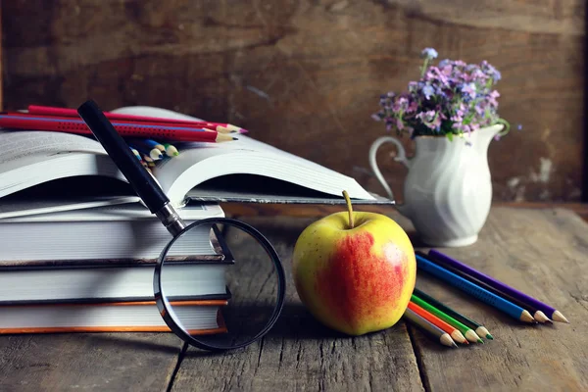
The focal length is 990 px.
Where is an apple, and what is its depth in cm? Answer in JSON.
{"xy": [355, 270], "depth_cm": 58.4}
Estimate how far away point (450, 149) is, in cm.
80.6
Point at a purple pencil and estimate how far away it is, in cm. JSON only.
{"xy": [498, 285], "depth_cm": 66.5}
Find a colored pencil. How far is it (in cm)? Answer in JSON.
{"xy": [137, 119], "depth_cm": 67.0}
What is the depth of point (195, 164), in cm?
62.5
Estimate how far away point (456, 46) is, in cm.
99.9
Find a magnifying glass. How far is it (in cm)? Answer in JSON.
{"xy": [203, 263], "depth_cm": 59.6}
